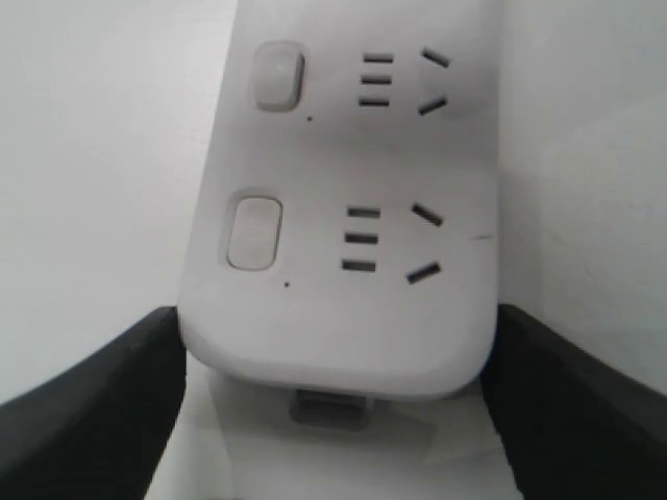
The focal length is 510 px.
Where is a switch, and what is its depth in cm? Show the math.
Position in the image: (253, 242)
Edge pixels: (248, 270), (260, 198)
Apparent span = √((260 − 248)² + (270 − 198)²) = 73 px
True span ≈ 1.7 cm
Depth = focal length × true span ÷ apparent span = 510 × 1.7 ÷ 73 = 11.9 cm
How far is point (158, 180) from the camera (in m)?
0.159
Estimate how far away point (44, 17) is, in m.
0.187
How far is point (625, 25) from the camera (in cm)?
16.3
